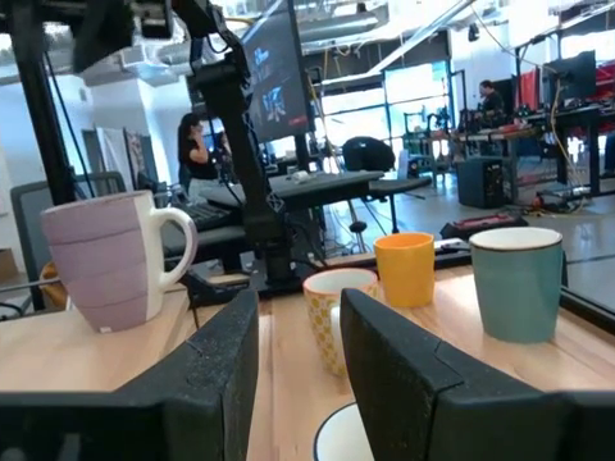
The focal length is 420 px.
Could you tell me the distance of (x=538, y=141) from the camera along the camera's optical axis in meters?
4.909

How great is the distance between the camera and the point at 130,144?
192.84 inches

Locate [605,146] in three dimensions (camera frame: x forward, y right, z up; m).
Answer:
(4.560, 3.015, 0.855)

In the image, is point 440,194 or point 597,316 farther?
point 440,194

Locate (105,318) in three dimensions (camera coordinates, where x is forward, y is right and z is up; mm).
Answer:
(310, -158, -69)

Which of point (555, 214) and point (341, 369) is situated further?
point (555, 214)

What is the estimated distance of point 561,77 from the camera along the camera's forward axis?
431.8 cm

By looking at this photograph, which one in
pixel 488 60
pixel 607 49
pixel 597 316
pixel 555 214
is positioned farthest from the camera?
pixel 488 60

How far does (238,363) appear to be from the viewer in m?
0.071

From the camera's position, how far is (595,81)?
428.5 centimetres

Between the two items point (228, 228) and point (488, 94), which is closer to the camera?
point (228, 228)

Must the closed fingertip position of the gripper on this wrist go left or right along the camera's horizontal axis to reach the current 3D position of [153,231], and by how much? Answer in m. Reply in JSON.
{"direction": "left", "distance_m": 0.124}

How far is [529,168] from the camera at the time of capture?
16.680 ft

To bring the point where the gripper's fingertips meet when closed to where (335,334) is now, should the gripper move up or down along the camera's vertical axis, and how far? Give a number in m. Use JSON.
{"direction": "down", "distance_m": 0.094}

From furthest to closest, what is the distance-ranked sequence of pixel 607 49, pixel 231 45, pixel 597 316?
pixel 607 49 > pixel 231 45 > pixel 597 316

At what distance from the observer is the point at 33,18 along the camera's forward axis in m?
0.352

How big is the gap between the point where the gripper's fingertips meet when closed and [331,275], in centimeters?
41.2

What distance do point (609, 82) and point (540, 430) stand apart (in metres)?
5.710

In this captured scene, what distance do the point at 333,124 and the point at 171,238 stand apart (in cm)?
442.1

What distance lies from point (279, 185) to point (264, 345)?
2.416 ft

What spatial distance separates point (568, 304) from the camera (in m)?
0.572

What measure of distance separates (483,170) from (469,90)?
132.1 centimetres

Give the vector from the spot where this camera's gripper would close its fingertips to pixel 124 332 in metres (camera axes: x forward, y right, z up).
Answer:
(0.201, -0.142, -0.060)

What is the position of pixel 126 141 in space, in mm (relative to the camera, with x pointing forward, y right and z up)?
(4863, -2211, 1086)

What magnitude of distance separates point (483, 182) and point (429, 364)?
5109mm

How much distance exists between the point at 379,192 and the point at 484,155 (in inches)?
119.78

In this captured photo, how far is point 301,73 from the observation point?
43.08 inches
